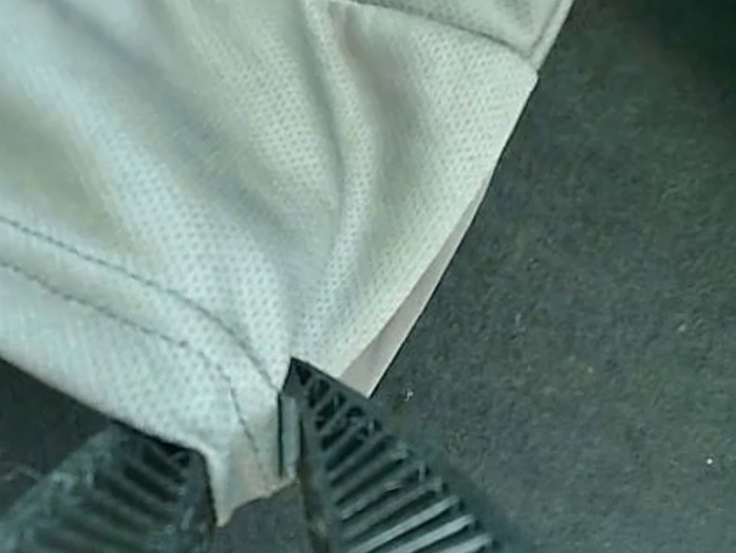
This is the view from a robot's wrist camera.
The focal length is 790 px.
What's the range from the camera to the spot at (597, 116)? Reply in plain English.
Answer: The spot at (597, 116) appears at a camera distance of 0.205 metres.
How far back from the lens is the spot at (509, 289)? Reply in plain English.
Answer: As far as I can tell, the spot at (509, 289) is 0.215 metres from the camera.
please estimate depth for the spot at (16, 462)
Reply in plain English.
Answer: From the viewpoint of this photo, the spot at (16, 462) is 0.212 metres away.
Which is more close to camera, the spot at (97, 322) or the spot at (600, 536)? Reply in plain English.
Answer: Comparing how far the spot at (97, 322) and the spot at (600, 536) are from the camera, the nearer is the spot at (97, 322).
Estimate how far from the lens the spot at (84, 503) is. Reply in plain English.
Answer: Measured from the camera, the spot at (84, 503) is 0.093 metres away.
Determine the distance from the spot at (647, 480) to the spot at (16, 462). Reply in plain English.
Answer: The actual distance between the spot at (647, 480) and the spot at (16, 462) is close to 0.177 metres.
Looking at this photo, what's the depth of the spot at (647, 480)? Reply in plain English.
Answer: From the viewpoint of this photo, the spot at (647, 480) is 0.239 metres away.
